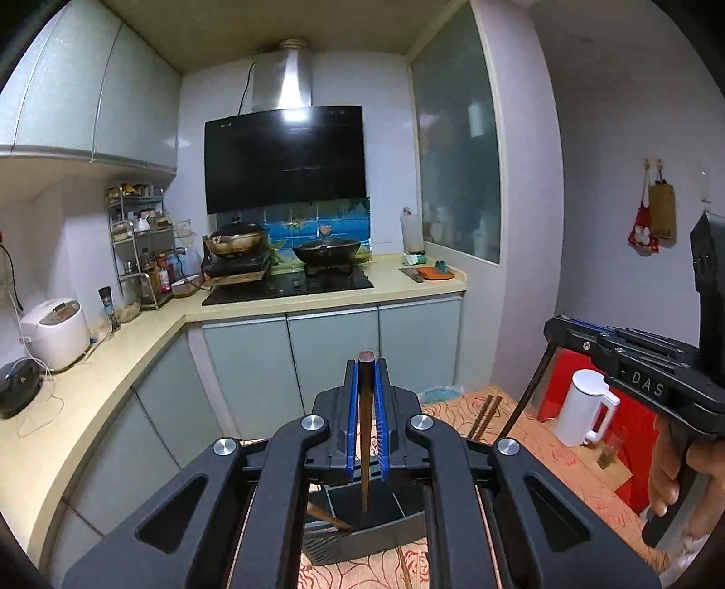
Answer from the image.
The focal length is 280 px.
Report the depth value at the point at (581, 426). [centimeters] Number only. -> 58.5
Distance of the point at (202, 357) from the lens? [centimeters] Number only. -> 103.6
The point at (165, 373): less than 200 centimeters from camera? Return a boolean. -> true
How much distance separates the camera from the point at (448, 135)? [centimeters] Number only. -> 107.1
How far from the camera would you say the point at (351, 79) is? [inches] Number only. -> 49.0
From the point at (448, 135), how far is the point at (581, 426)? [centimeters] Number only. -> 126.5
